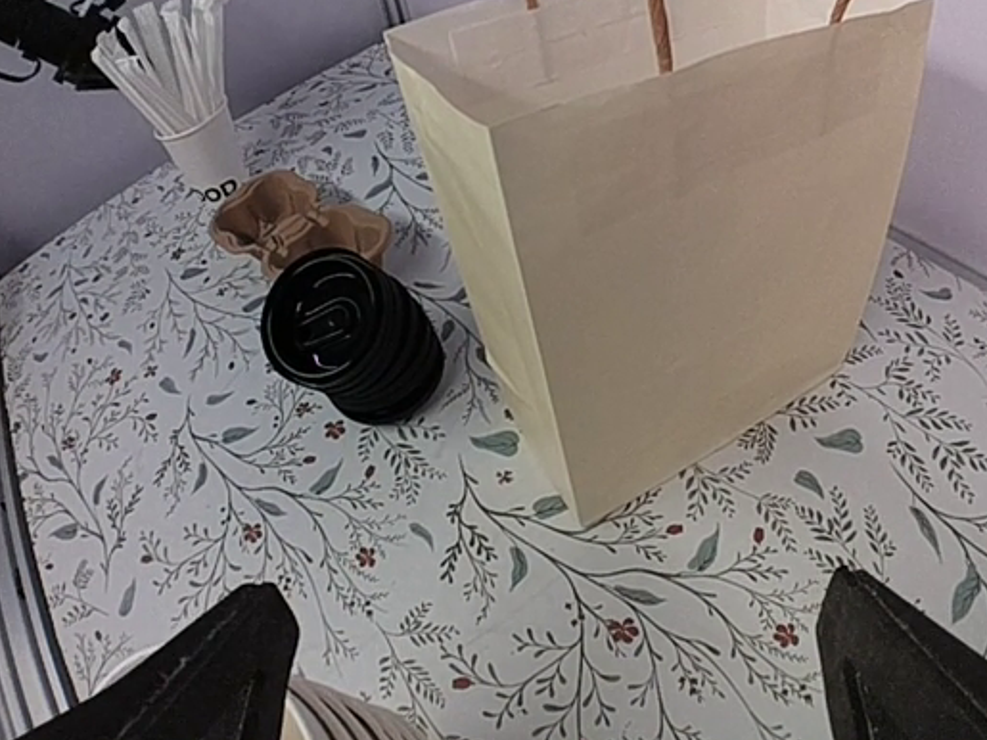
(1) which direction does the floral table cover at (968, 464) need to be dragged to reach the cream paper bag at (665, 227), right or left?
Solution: left
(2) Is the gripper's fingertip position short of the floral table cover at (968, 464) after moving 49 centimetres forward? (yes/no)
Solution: no
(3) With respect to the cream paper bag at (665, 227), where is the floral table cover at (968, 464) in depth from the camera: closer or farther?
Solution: farther
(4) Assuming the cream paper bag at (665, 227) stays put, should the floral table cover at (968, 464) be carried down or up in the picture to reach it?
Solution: up
